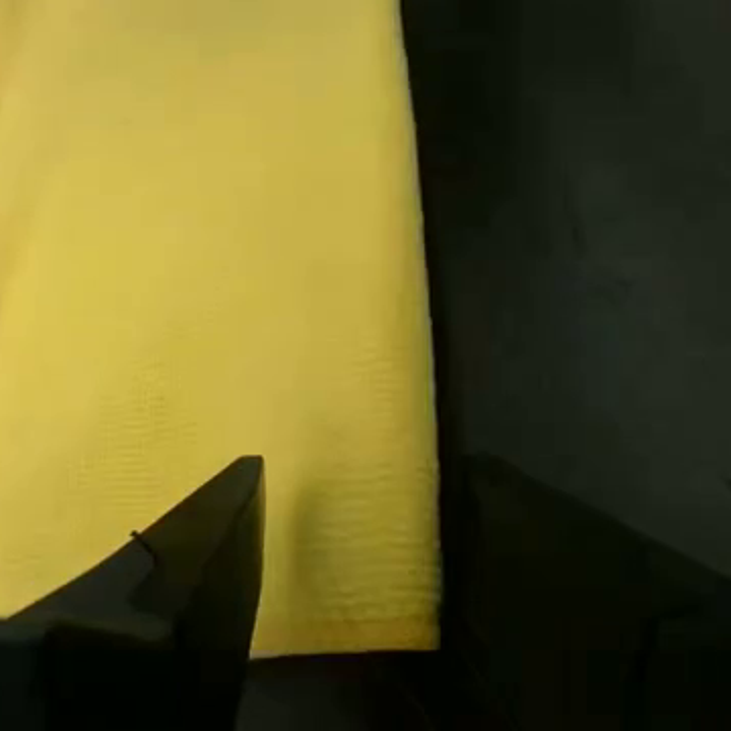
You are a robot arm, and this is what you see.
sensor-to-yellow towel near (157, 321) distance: 15.5 cm.
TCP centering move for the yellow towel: 4.3 cm to the left / 1.2 cm up.
